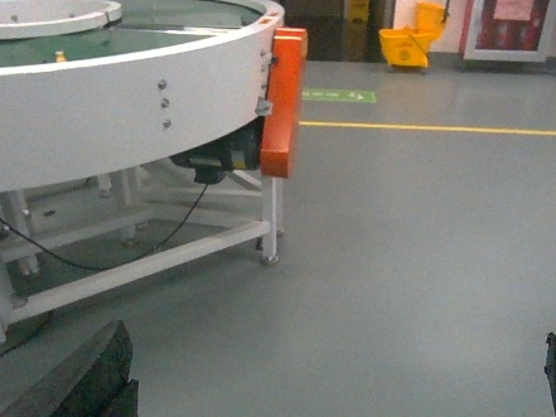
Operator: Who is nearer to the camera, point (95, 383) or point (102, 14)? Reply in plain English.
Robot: Between point (95, 383) and point (102, 14), the one more in the foreground is point (95, 383).
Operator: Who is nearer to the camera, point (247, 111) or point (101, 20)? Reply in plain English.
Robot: Between point (247, 111) and point (101, 20), the one more in the foreground is point (247, 111).
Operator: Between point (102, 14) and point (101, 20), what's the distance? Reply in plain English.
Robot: The real-world distance between point (102, 14) and point (101, 20) is approximately 2 centimeters.
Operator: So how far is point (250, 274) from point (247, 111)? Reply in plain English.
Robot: The 3D distance between point (250, 274) and point (247, 111) comes to 65 centimeters.
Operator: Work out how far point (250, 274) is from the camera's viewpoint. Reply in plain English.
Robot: The camera's distance to point (250, 274) comes out to 182 centimeters.
